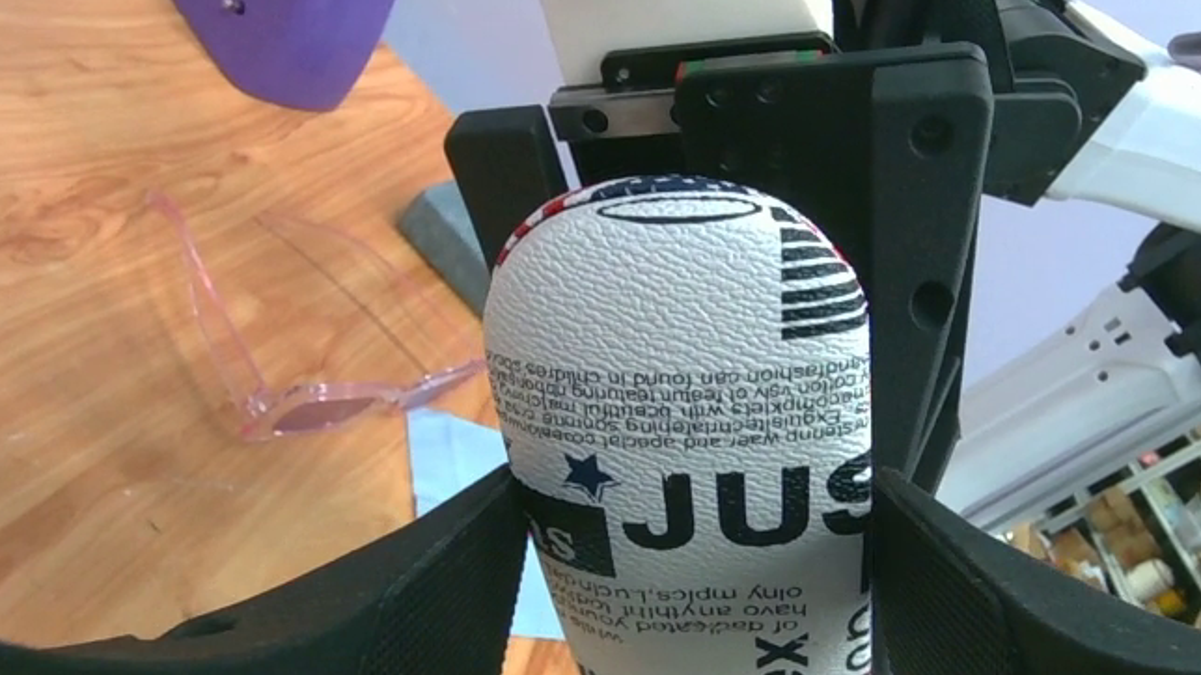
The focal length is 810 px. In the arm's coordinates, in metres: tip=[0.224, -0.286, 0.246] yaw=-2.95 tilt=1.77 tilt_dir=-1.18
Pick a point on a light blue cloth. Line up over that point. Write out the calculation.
Light blue cloth: pixel (454, 448)
Spot straight below the gripper: below the image
Offset right in the image ≈ 0.035 m
Offset up in the image ≈ 0.249 m
Image right, in the arm's axes = (cos(yaw), sin(yaw)) = (cos(-2.95), sin(-2.95)) = (-0.982, -0.190)
Image up, in the arm's axes = (-sin(yaw), cos(yaw)) = (0.190, -0.982)
Move = offset right × image right + offset up × image up = 0.035 × (-0.982, -0.190) + 0.249 × (0.190, -0.982) = (0.013, -0.251) m
Target = tip + move = (0.224, -0.286) + (0.013, -0.251) = (0.237, -0.537) m
Length of the move = √(0.013² + (-0.251)²) = 0.251 m
Lined up to begin with (within 0.02 m)? 0.251 ≥ 0.02, so no
